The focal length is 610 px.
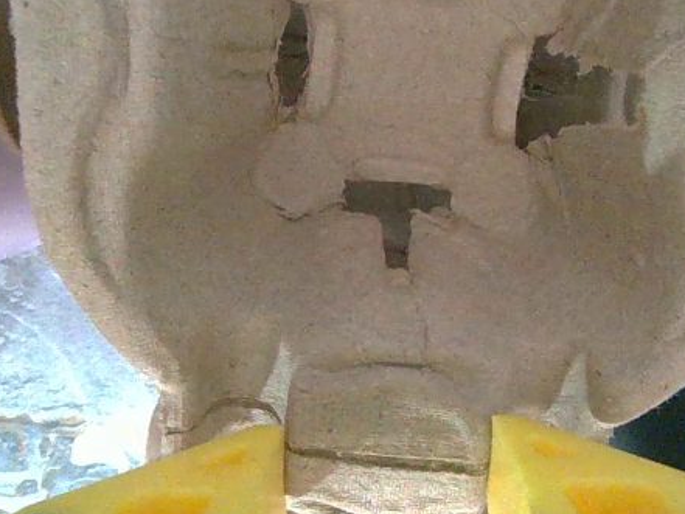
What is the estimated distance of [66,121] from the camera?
0.077m

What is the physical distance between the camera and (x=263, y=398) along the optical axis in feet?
0.329

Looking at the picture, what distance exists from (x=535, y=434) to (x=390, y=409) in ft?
0.068

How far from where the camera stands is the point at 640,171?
87mm

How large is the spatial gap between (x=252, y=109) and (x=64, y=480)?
20.3 cm

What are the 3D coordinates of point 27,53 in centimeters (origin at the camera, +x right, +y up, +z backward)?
(-3.8, 2.5, -7.4)

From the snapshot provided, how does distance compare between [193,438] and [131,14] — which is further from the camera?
[193,438]

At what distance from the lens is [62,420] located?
23.7 centimetres

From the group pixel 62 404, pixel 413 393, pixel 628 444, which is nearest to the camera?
pixel 413 393

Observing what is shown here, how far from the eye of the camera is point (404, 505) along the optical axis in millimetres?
93

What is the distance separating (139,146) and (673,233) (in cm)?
7.5

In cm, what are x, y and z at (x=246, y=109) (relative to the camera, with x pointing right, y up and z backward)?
(-1.5, 2.4, -9.7)

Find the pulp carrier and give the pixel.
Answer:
(410, 81)

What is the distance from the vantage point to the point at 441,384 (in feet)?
0.301

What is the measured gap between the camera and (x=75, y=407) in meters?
0.236

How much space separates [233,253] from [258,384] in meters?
0.021

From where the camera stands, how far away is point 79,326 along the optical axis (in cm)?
22.7

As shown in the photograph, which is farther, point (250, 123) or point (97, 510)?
point (250, 123)
